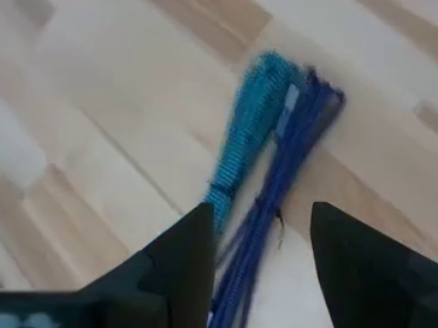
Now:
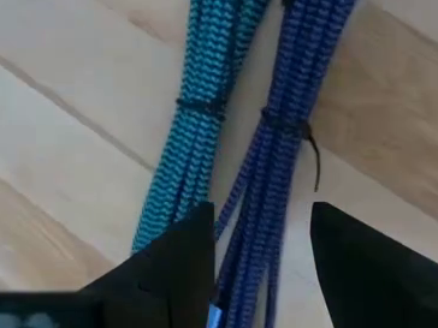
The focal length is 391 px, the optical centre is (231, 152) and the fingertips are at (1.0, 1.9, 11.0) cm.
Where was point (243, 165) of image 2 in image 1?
[240, 226]
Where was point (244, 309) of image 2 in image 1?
[226, 317]
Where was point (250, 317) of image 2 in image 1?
[229, 326]
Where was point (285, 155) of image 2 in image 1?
[262, 224]
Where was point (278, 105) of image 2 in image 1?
[263, 195]
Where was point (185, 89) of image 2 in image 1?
[215, 180]
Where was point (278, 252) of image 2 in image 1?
[253, 285]
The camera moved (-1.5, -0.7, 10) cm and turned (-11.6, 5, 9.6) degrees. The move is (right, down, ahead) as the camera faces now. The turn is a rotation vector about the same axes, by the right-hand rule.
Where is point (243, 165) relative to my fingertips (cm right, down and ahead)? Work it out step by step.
Same point in image 1: (240, 226)
Lens distortion: small, but the point shifts too little to triangulate reliably
Depth by eye ≈ 13.2 cm
Right of the camera = (x − centre x) × depth / focal length = (243 − 231) × 13.2 / 391 = 0.4 cm
Down from the camera = (y − centre y) × depth / focal length = (165 − 152) × 13.2 / 391 = 0.4 cm
From the fingertips = (right, down, depth) − fingertips = (0.4, 0.4, 13.2) − (1.0, 1.9, 11.0) = (-0.6, -1.5, 2.2) cm
Between the fingers? no
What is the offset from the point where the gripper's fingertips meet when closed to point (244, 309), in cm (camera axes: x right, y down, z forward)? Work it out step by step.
Same point in image 1: (226, 317)
Lens distortion: small
Corrected for the turn = (226, 317) rotated by (11.6, -5, -9.6) degrees = (213, 232)
Disparity in y = 232 − 309 = -77 px
Pixels from centre = 232 − 152 = 80 px
Depth = (focal length × move down − pixels from centre × move ahead) / disparity = (391 × (-0.7) − 80 × 10) / (-77) = (-273.7 − 800) / (-77) = -1073.7 / (-77) = 13.9 cm
Right of the camera = (x − centre x) × depth / focal length = (244 − 231) × 13.9 / 391 = 0.5 cm
Down from the camera = (y − centre y) × depth / focal length = (309 − 152) × 13.9 / 391 = 5.6 cm
From the fingertips = (right, down, depth) − fingertips = (0.5, 5.6, 13.9) − (1.0, 1.9, 11.0) = (-0.5, 3.7, 2.9) cm
Between the fingers? no
